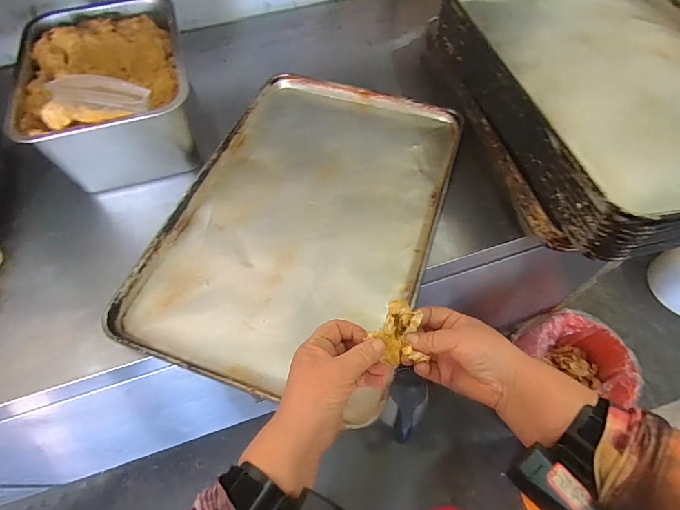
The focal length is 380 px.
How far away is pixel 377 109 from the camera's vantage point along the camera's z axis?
2.504ft

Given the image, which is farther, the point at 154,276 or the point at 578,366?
the point at 578,366

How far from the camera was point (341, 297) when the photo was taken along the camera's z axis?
571mm

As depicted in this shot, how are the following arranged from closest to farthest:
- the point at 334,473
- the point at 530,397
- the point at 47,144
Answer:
the point at 530,397 < the point at 47,144 < the point at 334,473

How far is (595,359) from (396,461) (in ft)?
2.190

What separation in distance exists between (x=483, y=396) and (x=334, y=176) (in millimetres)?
457

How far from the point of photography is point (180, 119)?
2.053 feet

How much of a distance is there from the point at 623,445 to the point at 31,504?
1.498 metres

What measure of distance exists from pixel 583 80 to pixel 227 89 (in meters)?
0.688

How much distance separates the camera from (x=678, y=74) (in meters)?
0.593

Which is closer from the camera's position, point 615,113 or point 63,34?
point 615,113

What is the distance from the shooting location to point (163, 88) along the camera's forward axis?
2.112 ft

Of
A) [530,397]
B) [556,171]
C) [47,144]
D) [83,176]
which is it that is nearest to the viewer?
[530,397]

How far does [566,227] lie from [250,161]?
522mm

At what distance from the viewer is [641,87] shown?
57.4 cm

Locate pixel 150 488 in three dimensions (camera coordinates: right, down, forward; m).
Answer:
(-0.584, 0.720, 1.187)

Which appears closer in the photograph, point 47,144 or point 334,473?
point 47,144

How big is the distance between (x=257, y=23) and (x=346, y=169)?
1.694ft

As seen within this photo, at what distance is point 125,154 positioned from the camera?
64.5 centimetres

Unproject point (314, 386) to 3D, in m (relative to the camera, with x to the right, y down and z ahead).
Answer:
(-0.021, 0.108, 0.318)

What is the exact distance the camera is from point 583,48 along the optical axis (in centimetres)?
64.5

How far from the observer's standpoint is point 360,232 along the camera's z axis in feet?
2.083

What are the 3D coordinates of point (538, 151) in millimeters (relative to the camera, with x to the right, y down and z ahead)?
(285, -149, 554)
